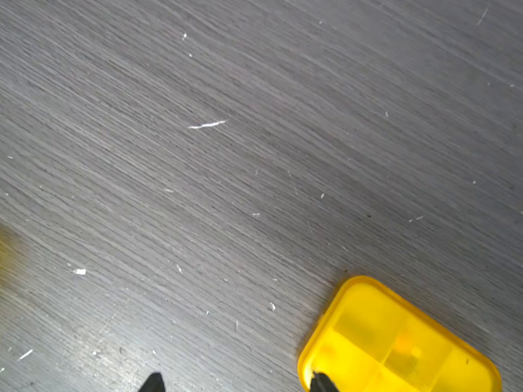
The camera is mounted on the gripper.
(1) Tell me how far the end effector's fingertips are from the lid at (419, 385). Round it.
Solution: ~12 cm
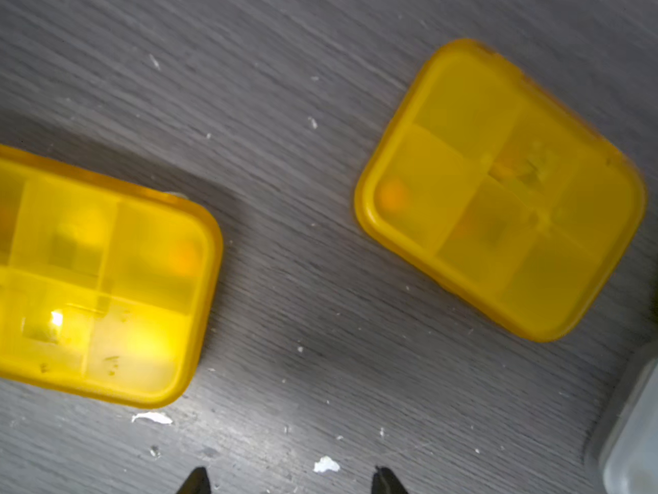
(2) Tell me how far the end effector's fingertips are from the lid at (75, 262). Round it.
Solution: ~9 cm
